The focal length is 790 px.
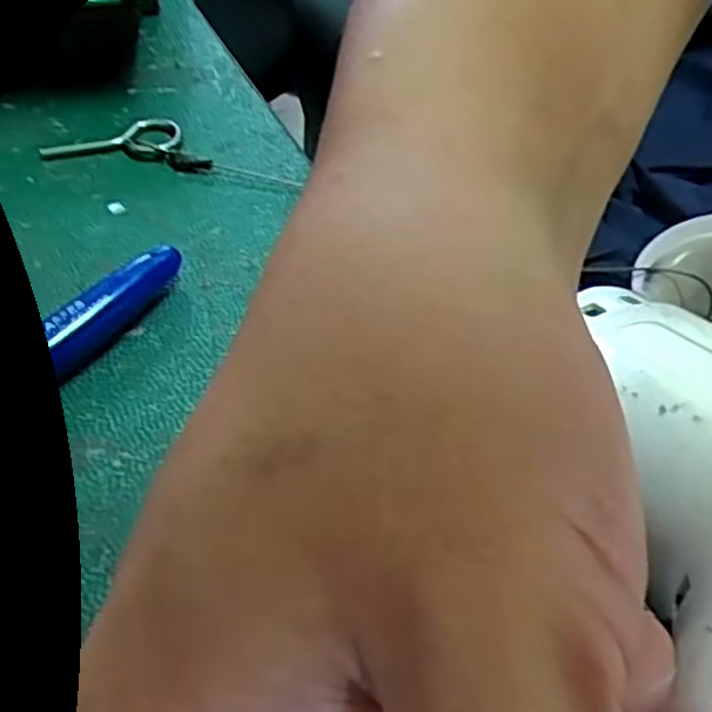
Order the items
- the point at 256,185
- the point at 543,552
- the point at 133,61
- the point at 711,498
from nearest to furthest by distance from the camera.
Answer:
the point at 543,552 < the point at 711,498 < the point at 256,185 < the point at 133,61

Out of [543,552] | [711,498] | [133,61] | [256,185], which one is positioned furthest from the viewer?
[133,61]

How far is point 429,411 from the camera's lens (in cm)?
8.4

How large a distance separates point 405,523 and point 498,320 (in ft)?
0.083

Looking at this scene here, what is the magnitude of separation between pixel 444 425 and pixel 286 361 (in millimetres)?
21

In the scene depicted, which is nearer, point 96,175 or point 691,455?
point 691,455

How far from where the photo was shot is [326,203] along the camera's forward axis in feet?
0.346

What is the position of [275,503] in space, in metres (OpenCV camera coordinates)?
(-0.009, 0.016, 0.086)

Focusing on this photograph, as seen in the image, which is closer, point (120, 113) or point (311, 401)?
point (311, 401)

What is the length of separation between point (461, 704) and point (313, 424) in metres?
0.032

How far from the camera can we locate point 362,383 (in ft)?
0.287

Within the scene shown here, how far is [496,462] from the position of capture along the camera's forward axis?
8.3 centimetres

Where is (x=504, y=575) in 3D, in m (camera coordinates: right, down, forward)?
(0.015, 0.022, 0.079)

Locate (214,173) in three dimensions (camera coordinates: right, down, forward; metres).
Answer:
(-0.045, -0.058, 0.253)

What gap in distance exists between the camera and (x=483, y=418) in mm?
84

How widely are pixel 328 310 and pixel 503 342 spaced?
21 millimetres

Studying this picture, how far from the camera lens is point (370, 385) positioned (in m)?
0.087

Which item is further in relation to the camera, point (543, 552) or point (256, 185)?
point (256, 185)

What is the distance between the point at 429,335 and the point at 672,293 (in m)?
0.183

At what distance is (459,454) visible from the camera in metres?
0.083

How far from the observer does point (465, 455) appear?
0.083m

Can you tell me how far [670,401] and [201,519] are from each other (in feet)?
0.363

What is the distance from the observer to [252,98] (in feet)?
0.916
